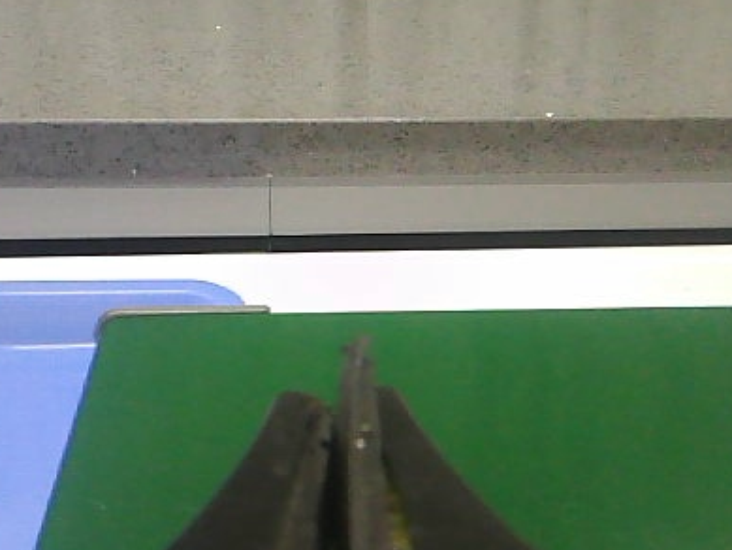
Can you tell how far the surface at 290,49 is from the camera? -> 0.680 m
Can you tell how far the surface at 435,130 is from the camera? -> 0.570 m
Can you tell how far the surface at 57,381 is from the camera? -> 0.484 m
